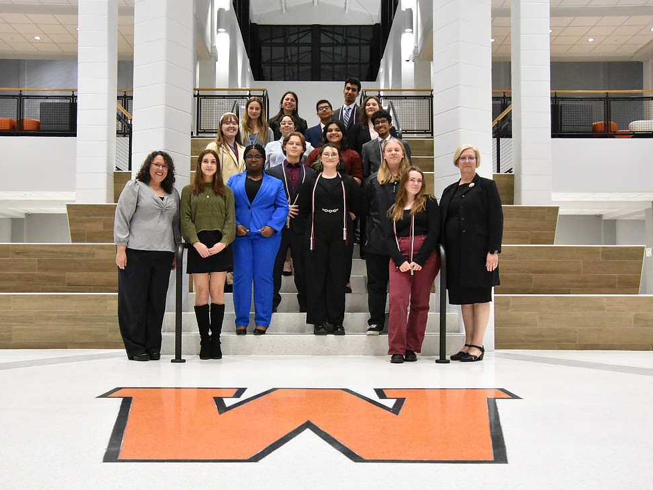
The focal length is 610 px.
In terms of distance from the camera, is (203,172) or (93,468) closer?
(93,468)

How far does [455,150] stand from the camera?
5480 millimetres

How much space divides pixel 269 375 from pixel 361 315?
5.10 ft

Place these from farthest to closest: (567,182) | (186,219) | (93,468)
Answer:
(567,182)
(186,219)
(93,468)

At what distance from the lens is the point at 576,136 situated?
12.0 m

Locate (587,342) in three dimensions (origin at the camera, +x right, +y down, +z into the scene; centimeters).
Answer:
(231, 86, 542)

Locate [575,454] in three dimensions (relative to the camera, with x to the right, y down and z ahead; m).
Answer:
(0.91, 0.76, 2.23)

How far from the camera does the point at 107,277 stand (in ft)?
19.3

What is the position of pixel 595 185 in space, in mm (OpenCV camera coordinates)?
(5149, -1137, 11716)

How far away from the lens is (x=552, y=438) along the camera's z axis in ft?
8.01

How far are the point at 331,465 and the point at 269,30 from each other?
76.5 ft

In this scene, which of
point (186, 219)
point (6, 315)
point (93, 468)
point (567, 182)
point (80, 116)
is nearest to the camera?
point (93, 468)

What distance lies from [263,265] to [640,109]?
1153 centimetres

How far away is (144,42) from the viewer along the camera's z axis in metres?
5.60

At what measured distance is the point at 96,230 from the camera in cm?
710

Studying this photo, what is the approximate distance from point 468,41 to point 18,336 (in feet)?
15.7

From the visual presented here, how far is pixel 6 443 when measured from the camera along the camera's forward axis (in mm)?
2346

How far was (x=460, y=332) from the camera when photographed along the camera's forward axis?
514 cm

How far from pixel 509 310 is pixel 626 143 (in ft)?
25.9

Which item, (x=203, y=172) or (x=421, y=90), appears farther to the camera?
(x=421, y=90)

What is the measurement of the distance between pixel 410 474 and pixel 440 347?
8.14ft

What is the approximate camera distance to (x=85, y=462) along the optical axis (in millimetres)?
2114

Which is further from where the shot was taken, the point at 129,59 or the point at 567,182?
the point at 129,59
